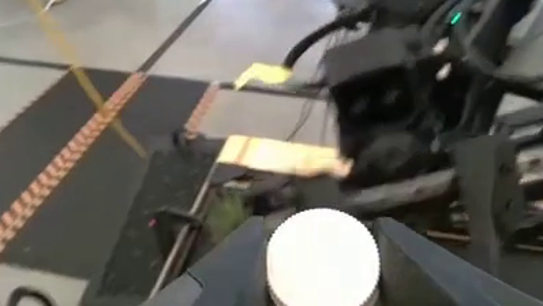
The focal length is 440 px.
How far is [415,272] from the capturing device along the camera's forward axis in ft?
0.257

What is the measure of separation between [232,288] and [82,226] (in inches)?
75.89

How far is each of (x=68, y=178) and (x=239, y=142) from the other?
1452 millimetres

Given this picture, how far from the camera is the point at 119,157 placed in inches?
84.92

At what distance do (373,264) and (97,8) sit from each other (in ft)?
13.109

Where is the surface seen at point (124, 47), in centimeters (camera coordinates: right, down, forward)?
(-101.5, -73.1, 309.7)

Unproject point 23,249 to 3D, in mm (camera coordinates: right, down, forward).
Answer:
(-968, 377, 1722)

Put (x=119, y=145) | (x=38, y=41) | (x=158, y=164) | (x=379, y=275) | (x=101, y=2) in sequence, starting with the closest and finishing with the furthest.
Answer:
(x=379, y=275) < (x=158, y=164) < (x=119, y=145) < (x=38, y=41) < (x=101, y=2)

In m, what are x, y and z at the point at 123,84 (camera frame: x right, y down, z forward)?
(-0.898, -0.417, 2.709)

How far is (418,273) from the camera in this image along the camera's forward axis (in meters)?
0.077

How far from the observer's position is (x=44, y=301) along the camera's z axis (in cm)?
139.7

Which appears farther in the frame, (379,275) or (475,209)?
(475,209)

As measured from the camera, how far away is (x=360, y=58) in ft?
0.809

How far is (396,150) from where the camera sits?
0.257 m

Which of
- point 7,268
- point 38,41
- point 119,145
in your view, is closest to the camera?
point 7,268

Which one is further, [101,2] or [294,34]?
[101,2]

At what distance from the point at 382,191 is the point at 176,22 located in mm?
3412

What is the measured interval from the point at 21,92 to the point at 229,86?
48.76 inches

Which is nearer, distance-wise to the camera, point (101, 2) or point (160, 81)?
point (160, 81)

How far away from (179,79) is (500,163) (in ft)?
8.672

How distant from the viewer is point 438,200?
0.263 meters

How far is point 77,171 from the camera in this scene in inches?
81.96

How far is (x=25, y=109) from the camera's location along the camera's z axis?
98.23 inches
